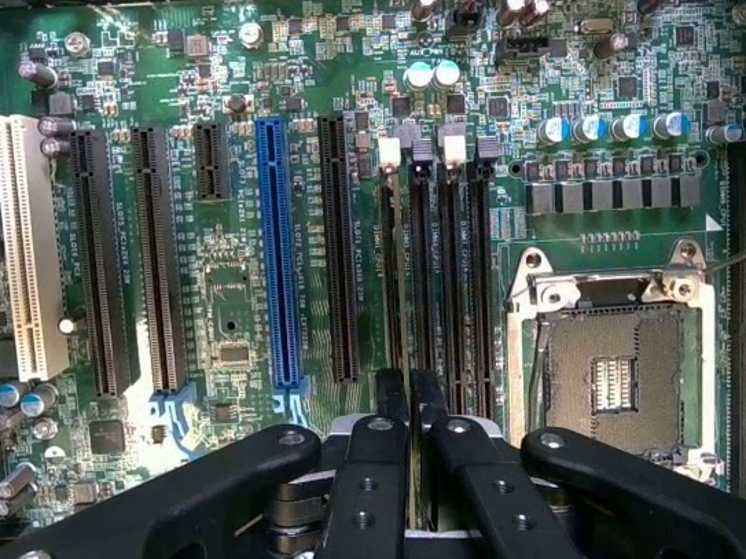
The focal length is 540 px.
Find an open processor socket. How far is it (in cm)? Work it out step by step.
Location: (613, 368)
Endpoints: (507, 369), (714, 359)
Span in pixels = √((714 - 507)² + (369 - 359)²) = 207 px
Actual span ≈ 7.7 cm
Depth = focal length · actual span / span in pixels = 540 · 7.7 / 207 = 20.1 cm
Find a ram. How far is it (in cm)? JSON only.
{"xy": [401, 312], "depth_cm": 19.0}
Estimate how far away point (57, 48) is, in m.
0.182
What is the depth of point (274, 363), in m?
0.186
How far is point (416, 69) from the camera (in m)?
0.179
